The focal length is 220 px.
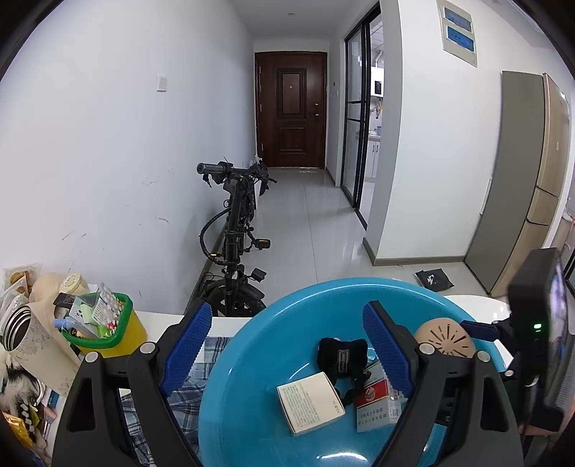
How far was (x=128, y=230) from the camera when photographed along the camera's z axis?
680mm

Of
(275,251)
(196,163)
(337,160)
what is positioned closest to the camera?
(196,163)

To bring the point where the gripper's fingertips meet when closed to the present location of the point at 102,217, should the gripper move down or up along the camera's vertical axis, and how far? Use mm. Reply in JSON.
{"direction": "up", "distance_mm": 117}

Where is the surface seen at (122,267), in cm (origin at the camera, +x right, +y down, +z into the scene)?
(-60.2, 9.3, 63.4)

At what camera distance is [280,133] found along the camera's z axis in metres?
3.480

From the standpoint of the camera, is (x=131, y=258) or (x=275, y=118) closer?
(x=131, y=258)

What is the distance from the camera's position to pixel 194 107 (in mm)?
1116

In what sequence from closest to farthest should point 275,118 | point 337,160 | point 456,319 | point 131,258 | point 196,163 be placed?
point 456,319, point 131,258, point 196,163, point 337,160, point 275,118

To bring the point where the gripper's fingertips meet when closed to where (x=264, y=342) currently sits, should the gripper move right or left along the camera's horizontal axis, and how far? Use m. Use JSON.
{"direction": "left", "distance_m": 0.025}

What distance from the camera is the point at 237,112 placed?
7.137ft

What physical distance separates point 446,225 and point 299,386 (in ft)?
5.625

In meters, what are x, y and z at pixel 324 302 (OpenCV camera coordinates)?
(0.047, 0.076, 0.267)

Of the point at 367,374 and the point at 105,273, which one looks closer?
the point at 367,374

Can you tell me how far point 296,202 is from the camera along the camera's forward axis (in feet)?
8.398

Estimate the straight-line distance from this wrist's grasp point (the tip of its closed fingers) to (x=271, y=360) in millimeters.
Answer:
149

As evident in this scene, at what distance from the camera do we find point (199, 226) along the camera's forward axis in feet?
4.546

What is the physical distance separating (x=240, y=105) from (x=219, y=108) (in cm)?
82.8

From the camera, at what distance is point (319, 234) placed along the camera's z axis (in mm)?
1958

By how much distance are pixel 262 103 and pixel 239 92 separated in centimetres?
115.2

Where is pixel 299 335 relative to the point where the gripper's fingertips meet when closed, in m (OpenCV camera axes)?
(0.016, 0.082, 0.130)

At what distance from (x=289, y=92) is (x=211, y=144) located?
7.961 feet

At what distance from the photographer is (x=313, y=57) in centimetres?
267.2

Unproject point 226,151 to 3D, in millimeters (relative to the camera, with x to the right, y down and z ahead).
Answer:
(-577, -861, 1917)

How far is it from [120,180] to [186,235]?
0.621 meters

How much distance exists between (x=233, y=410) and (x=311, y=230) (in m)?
1.891

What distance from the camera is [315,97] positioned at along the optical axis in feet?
10.178
